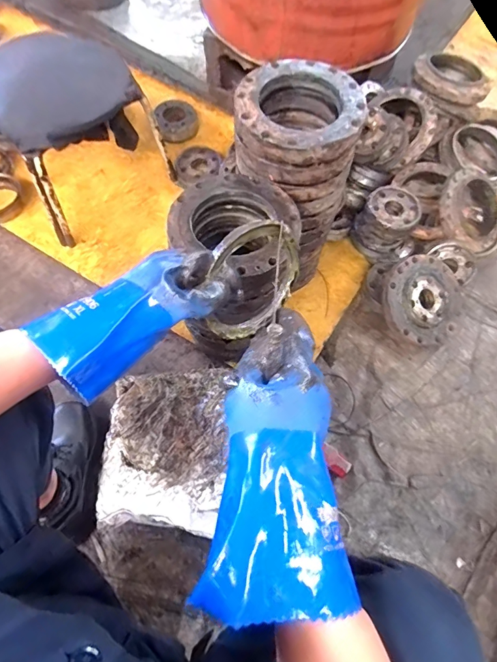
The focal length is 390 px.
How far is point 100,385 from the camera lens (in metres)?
0.387

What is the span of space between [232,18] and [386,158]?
47.5cm

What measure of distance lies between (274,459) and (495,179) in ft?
3.541

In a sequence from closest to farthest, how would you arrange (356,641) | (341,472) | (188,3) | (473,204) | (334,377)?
(356,641), (341,472), (334,377), (473,204), (188,3)

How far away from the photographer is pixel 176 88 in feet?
3.986

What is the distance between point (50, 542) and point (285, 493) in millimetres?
296

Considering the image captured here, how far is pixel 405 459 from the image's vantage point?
0.783 m

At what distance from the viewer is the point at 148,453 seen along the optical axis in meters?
0.757

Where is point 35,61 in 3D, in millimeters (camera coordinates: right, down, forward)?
(-414, -523, 793)

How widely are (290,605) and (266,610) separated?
0.051 feet

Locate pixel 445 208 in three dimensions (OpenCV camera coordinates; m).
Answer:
(0.460, -0.283, 0.923)

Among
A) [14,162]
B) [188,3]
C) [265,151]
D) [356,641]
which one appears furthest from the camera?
[188,3]

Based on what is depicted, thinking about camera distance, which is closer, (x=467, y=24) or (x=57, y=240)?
(x=57, y=240)

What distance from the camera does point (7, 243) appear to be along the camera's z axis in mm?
996

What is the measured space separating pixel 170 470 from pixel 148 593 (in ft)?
0.679

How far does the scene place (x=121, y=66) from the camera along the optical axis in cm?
81.7

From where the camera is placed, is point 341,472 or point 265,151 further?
point 341,472

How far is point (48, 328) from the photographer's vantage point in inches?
14.30

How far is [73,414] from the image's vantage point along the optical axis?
0.771m

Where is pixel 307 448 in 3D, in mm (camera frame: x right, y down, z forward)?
(43, 85, 281)

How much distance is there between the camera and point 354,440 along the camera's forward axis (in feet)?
2.621

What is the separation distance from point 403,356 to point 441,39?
1.211 m

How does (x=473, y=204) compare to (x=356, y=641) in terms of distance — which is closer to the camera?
(x=356, y=641)
